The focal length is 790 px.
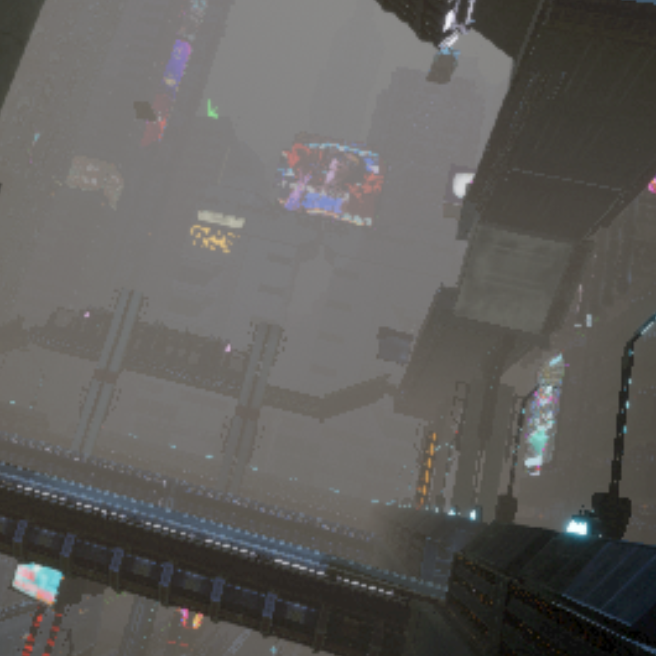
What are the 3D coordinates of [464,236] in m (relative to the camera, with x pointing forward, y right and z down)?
(35.83, 6.06, -4.40)

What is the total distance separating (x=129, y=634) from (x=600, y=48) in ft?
140

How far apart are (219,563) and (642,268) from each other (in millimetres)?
35170

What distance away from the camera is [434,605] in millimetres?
20236

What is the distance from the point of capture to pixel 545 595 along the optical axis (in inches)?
416

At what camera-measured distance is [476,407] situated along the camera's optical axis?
43.0 meters

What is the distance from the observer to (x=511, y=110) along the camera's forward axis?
2596 centimetres

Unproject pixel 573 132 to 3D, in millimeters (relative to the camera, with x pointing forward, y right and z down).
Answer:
(25063, 7790, -6413)

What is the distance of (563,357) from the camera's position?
190ft

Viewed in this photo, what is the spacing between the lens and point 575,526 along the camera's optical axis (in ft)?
50.8

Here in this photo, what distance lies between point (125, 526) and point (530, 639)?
501 inches

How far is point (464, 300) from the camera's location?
39.5 meters

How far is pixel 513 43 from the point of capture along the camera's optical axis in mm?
21429

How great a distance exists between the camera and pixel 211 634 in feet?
223

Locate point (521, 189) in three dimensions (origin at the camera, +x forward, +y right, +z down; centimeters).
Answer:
(3033, 735, -554)

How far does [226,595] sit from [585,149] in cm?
1739
